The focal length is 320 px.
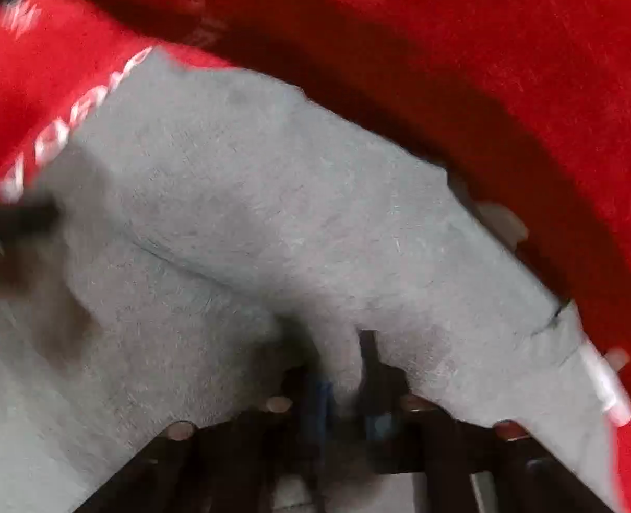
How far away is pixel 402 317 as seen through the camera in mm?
136

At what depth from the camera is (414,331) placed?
0.136 m

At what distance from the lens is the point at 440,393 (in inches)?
5.16

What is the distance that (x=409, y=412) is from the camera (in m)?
0.080

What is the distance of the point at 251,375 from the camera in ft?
0.393

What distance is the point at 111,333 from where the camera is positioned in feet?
0.370

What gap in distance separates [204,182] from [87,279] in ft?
0.224

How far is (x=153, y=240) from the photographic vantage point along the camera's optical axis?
0.408 ft

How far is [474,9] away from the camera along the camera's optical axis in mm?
102

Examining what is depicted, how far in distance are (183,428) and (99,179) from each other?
112 mm

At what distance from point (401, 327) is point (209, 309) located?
0.267 feet

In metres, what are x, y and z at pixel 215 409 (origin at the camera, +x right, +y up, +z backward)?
(-0.040, -0.060, -0.113)

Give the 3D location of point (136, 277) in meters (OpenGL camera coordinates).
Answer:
(-0.076, -0.009, -0.122)

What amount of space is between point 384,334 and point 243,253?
0.067 meters

